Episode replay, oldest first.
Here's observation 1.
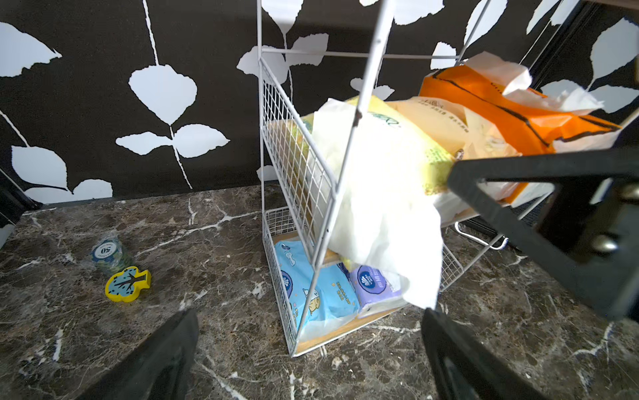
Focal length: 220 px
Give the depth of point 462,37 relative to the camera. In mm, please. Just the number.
491
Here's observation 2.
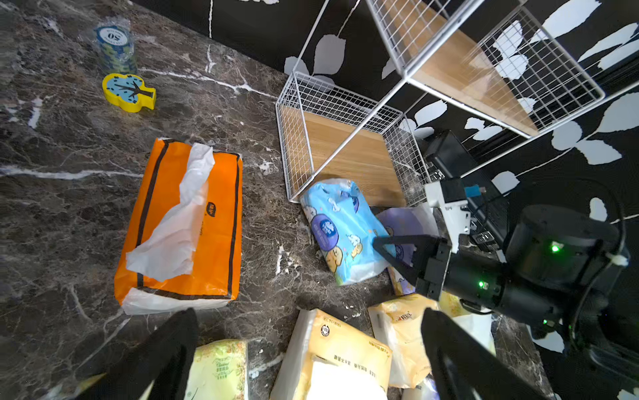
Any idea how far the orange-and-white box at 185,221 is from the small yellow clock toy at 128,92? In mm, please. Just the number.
225
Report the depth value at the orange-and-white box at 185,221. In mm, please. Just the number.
191
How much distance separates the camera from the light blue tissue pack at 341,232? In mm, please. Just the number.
323
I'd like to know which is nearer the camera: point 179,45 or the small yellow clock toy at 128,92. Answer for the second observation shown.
small yellow clock toy at 128,92
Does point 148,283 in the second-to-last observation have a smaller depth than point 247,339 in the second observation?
No.
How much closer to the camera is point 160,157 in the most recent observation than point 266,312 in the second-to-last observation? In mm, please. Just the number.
137
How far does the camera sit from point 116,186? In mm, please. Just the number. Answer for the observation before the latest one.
478
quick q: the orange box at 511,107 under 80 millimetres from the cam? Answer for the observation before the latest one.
No.
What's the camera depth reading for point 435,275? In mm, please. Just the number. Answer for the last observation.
266
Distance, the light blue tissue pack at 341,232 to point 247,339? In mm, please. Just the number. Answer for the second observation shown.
169
